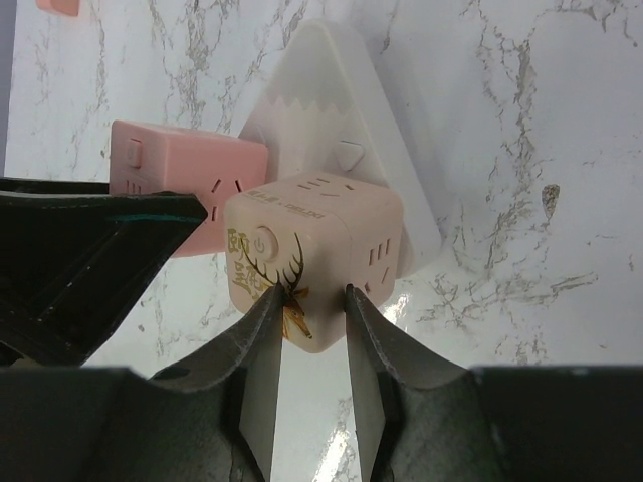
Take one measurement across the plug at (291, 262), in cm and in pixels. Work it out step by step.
Real size ≈ 7.4 cm
Edge pixels: (226, 262), (397, 262)
Size in pixels = 397 - 226 = 171 px
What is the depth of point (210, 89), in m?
0.309
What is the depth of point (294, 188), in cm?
16.6
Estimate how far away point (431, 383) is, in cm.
6.5
